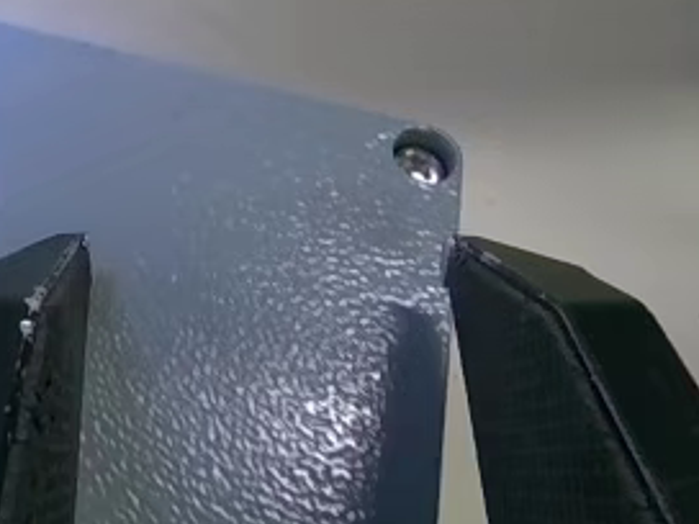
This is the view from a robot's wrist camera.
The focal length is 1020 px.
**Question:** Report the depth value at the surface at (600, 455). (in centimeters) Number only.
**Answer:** 7.1

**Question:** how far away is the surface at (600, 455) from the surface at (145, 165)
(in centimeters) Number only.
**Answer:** 6.1

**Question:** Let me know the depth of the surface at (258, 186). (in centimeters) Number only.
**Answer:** 11.5

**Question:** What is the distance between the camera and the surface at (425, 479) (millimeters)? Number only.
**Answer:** 102

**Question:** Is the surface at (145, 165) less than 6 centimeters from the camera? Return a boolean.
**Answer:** false

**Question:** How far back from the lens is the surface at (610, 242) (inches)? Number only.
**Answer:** 7.0

